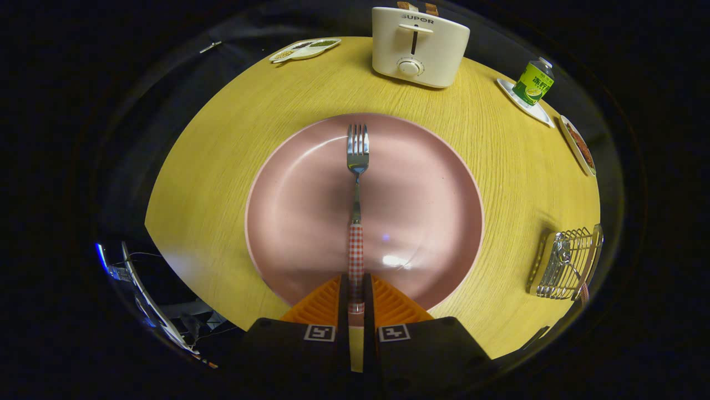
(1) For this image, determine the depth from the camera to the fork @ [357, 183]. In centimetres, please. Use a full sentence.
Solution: The range from the camera to the fork @ [357, 183] is 16.5 centimetres.
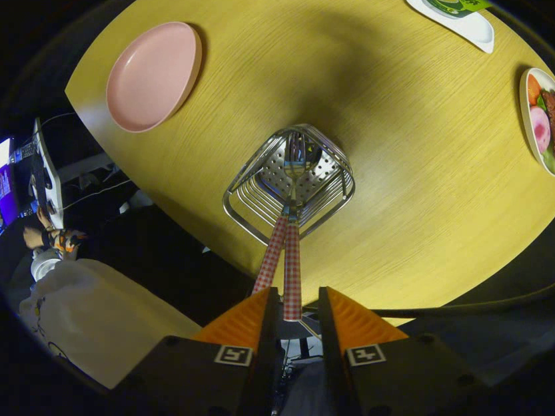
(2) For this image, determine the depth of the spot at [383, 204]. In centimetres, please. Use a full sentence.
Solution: The range from the camera to the spot at [383, 204] is 24.1 centimetres.
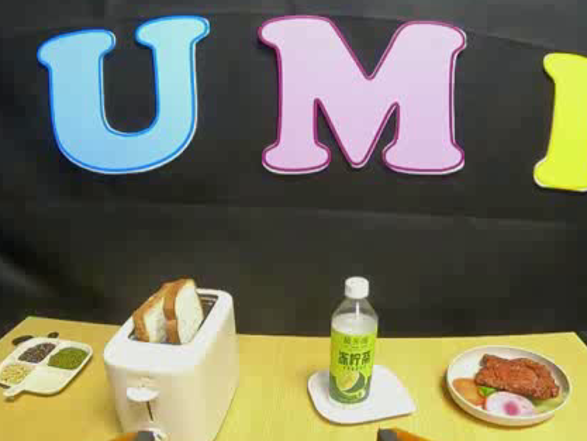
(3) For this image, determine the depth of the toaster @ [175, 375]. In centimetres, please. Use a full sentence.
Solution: The range from the camera to the toaster @ [175, 375] is 47.6 centimetres.
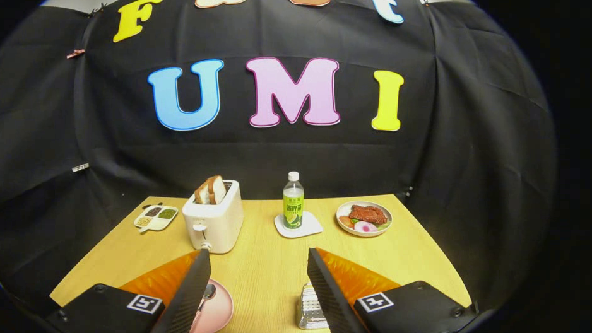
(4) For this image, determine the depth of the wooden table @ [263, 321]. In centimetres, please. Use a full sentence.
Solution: The range from the camera to the wooden table @ [263, 321] is 30.4 centimetres.
